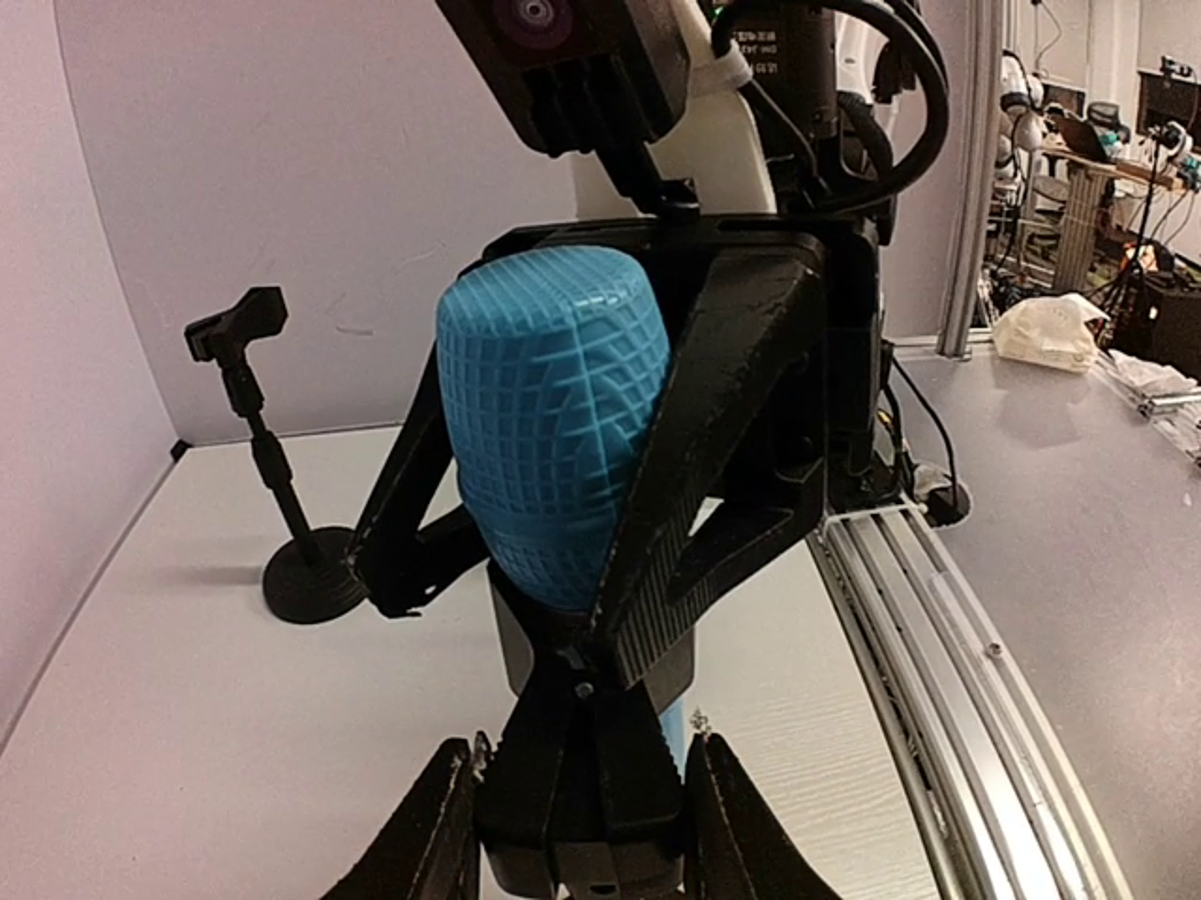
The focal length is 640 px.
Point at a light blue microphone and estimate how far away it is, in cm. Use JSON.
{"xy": [552, 338], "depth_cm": 9.2}
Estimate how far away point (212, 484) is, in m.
0.666
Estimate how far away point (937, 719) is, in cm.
34.9
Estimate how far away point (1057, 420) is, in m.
0.611
